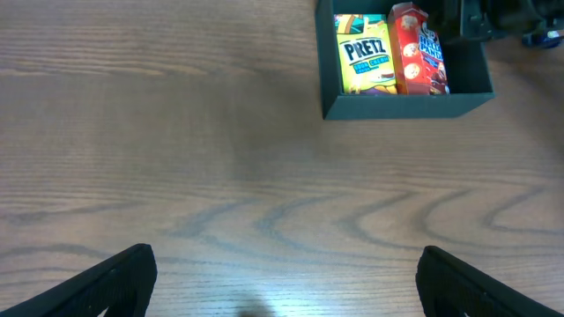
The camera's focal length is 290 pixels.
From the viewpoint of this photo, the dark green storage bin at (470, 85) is 0.38 meters away.
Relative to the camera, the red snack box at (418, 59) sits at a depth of 0.38 meters.
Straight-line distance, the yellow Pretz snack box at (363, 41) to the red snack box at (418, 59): 0.08 meters.
